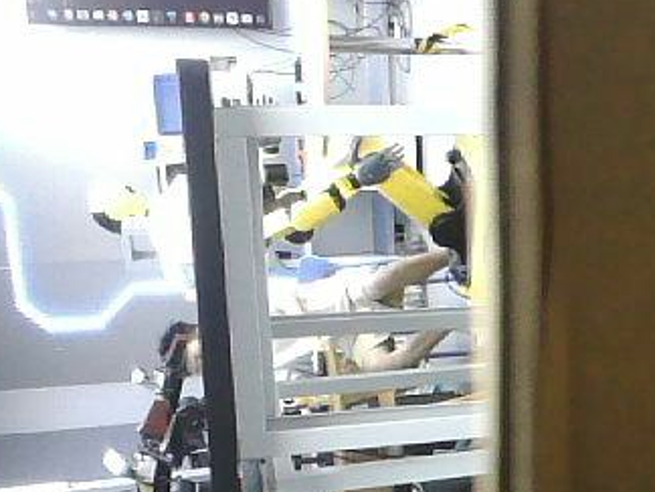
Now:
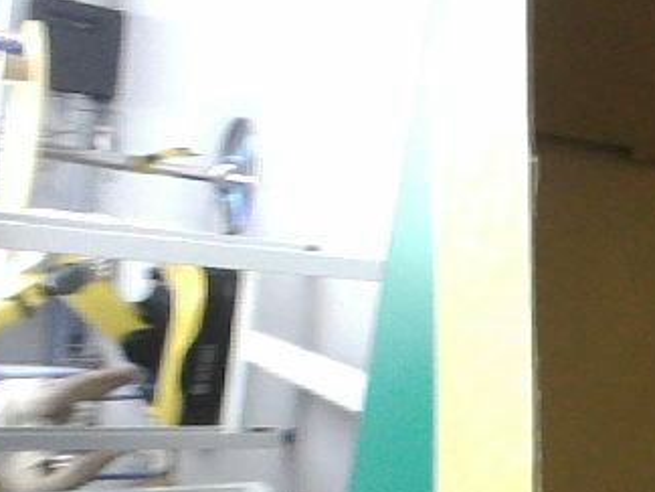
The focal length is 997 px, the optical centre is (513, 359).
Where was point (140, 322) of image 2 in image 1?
[442, 206]
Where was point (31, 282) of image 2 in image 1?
[342, 174]
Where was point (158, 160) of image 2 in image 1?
[440, 40]
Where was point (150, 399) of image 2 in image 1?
[463, 280]
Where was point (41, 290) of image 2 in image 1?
[351, 181]
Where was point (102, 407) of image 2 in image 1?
[428, 290]
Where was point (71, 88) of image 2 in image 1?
out of view
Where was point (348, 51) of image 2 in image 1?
out of view
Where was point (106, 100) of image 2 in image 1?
out of view
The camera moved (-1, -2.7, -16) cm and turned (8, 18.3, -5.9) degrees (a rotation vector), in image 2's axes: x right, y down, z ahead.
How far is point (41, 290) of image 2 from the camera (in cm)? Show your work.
Match in image 1: (351, 181)
Lens distortion: small
Without the rotation = (351, 181) rotated by (-8, -18.3, 5.9) degrees = (14, 277)
Disparity in x = 14 - 41 = -27 px
Pixels from centre = 14 - 513 = -499 px
Depth = (focal length * move right - pixels from centre * move ahead) / disparity = (997 * (-1) - (-499) * (-16)) / (-27) = (-997 - 7984) / (-27) = -8981 / (-27) = 332.6 cm
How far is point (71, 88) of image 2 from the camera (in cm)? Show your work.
Match in image 1: out of view, so can't triangulate
Depth by eye ≈ 515.2 cm
